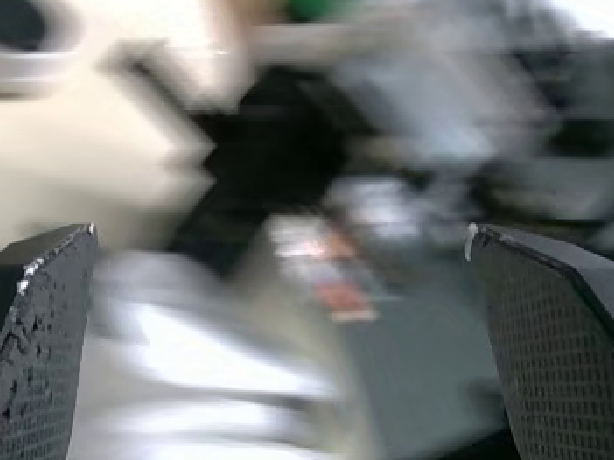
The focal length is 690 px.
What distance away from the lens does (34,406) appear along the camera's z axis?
0.072m

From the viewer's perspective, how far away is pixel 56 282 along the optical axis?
81 mm

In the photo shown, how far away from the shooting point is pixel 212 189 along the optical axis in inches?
9.46

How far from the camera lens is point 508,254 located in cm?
9.7

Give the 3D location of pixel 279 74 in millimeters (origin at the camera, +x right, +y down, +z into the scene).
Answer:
(-10, -52, 228)

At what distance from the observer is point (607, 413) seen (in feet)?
0.239

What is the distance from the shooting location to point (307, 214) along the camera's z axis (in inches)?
9.41

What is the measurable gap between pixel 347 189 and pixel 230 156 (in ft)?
0.137

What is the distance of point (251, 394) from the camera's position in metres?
0.171

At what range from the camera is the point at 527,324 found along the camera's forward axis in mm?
91

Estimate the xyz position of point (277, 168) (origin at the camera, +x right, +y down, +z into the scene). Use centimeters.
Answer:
(-1.0, -2.1, 23.0)

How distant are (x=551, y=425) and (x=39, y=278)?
0.061 metres

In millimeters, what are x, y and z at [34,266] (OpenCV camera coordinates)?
(-30, 4, 74)

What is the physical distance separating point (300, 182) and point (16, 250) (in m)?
0.156

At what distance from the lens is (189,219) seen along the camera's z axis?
0.798ft
